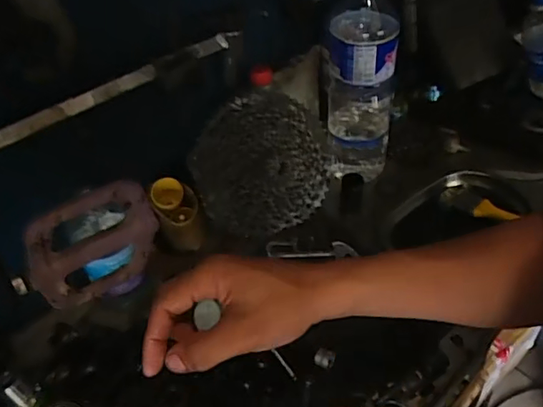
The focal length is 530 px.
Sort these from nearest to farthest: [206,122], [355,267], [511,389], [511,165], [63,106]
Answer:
[355,267]
[63,106]
[206,122]
[511,165]
[511,389]

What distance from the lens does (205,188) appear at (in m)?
0.701

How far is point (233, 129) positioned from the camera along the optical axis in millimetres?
696

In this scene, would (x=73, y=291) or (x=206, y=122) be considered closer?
(x=73, y=291)

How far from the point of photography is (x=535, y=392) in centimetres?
136.8

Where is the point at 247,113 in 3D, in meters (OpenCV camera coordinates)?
(-0.033, -0.121, 0.703)

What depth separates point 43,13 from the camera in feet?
1.690

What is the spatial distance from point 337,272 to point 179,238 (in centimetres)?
36.6

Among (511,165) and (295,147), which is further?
(511,165)

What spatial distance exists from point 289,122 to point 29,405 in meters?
0.459

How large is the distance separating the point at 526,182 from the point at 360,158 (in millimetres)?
244

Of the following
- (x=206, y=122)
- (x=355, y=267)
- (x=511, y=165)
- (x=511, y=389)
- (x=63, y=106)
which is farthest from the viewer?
(x=511, y=389)

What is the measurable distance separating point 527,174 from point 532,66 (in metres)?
0.172

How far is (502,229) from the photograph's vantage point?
41.8 centimetres

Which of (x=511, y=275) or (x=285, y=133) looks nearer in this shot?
(x=511, y=275)

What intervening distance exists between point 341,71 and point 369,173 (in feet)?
0.617

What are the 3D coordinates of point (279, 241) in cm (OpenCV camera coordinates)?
(1.1, 5.3, 73.5)

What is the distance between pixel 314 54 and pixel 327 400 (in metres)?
0.492

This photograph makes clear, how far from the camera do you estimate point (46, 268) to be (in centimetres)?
37.5

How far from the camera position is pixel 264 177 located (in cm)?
68.9

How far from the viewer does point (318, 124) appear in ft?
2.466

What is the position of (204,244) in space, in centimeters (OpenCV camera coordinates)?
(-9.1, 5.7, 72.2)

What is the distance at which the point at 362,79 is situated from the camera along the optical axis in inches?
26.68
